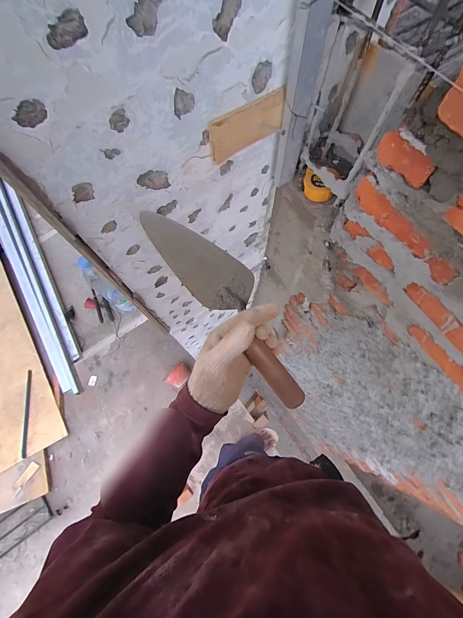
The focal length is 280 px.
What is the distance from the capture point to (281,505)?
0.27 metres

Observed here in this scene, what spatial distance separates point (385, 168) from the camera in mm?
383

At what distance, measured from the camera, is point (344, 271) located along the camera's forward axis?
23.32 inches

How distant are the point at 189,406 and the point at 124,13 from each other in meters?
0.38

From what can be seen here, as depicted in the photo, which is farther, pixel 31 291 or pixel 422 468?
pixel 31 291

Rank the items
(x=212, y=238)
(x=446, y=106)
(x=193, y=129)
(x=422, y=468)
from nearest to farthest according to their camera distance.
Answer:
(x=446, y=106) → (x=193, y=129) → (x=212, y=238) → (x=422, y=468)

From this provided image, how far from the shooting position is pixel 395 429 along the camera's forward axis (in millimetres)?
796

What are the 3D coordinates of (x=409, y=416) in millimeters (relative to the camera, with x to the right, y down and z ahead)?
(444, 269, 688)

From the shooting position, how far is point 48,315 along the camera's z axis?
1030mm

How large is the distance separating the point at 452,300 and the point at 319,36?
393 millimetres

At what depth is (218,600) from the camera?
6.41 inches

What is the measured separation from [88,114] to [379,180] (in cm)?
38.1

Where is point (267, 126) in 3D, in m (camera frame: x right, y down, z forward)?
(0.057, -0.287, 0.433)

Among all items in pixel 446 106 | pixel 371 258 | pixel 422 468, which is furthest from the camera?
pixel 422 468

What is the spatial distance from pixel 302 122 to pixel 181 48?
230 mm

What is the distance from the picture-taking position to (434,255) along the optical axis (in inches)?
15.24

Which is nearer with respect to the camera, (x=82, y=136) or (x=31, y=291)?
(x=82, y=136)

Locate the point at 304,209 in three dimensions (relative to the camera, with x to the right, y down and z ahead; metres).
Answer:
(0.149, -0.203, 0.564)

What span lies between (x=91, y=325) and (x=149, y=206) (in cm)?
73.3

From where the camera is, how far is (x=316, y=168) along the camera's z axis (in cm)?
51.3

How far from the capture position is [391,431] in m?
0.82

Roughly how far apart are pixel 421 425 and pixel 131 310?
3.071 feet
